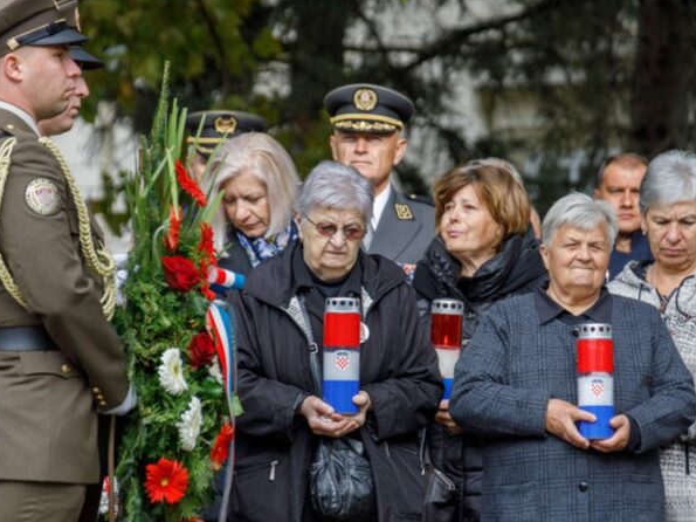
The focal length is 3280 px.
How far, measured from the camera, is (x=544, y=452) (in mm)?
11517

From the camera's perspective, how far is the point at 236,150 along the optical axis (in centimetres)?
1389

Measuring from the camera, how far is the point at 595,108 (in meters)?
25.0

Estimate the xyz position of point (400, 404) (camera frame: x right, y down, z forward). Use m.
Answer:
(0.19, 0.52, 11.95)

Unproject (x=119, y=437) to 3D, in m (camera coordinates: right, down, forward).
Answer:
(-0.76, 0.59, 10.98)

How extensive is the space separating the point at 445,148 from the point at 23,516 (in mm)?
15166

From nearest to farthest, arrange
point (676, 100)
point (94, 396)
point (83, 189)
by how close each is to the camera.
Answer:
point (94, 396) → point (676, 100) → point (83, 189)

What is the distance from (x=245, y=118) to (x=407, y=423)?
13.2 ft

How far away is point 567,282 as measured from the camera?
11.9 m

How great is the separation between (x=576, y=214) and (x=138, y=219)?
179 centimetres

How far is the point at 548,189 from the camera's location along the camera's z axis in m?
24.1

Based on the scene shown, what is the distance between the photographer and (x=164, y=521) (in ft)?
36.5

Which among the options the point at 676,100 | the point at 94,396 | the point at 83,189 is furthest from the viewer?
the point at 83,189

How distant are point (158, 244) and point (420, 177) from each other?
553 inches

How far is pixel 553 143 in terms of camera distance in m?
25.1

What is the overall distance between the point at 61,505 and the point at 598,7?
546 inches

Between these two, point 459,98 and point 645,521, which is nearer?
point 645,521

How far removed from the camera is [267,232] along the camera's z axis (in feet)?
44.9

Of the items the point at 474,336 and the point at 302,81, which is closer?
the point at 474,336

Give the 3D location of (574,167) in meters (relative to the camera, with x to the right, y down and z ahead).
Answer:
(1.71, -0.70, 24.73)

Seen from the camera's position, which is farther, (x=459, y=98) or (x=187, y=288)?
(x=459, y=98)

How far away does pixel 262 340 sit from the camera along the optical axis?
478 inches

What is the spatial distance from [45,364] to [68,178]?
653mm
